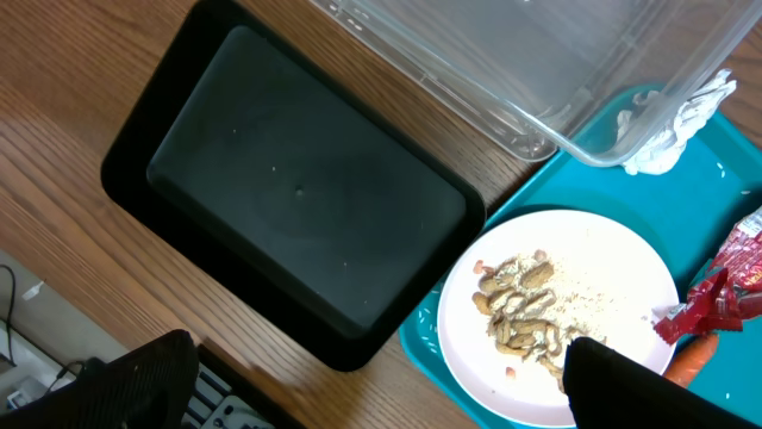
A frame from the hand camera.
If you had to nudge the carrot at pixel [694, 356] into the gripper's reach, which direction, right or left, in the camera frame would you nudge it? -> left
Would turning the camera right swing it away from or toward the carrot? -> toward
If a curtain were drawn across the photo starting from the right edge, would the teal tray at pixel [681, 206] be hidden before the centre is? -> yes
